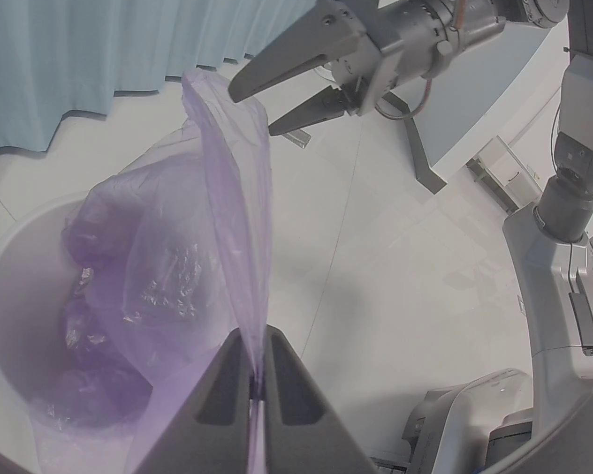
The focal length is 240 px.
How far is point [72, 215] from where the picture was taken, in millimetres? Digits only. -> 176
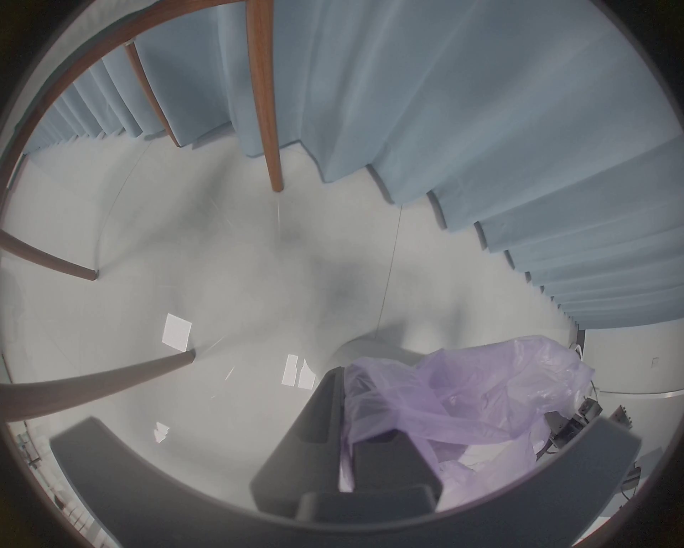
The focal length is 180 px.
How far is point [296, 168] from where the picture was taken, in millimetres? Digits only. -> 415
